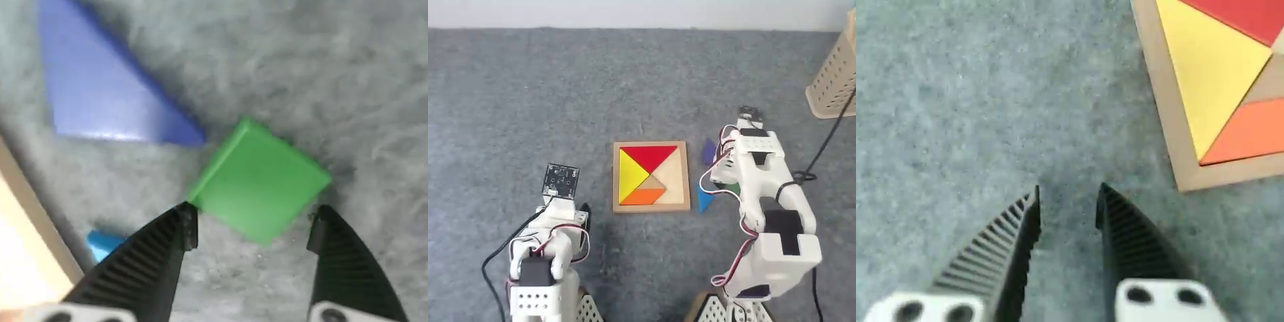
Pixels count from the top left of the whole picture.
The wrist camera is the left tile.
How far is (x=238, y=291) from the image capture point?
0.453ft

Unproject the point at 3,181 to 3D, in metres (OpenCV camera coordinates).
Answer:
(-0.071, 0.007, 0.109)

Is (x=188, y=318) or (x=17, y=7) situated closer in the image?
(x=17, y=7)

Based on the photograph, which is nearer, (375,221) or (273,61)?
(273,61)

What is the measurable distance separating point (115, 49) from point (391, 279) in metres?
0.135

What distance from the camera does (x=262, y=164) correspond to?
10.3 cm

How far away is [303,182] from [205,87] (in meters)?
0.045

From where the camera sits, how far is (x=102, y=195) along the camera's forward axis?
4.77 inches

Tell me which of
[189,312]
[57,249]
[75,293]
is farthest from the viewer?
[189,312]

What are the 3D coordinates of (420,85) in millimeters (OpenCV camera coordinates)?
(63, -23, 96)

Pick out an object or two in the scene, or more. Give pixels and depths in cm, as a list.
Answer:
- green square [262, 180]: 10.6 cm
- purple triangle [102, 95]: 9.5 cm

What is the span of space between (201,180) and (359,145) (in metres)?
0.055

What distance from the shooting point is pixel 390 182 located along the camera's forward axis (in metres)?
0.111

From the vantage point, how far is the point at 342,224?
0.104 metres

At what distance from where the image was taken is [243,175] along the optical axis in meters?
0.106

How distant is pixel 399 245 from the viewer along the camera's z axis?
122 mm

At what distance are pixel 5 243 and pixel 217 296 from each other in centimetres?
9.0

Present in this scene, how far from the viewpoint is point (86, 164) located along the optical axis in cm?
11.6
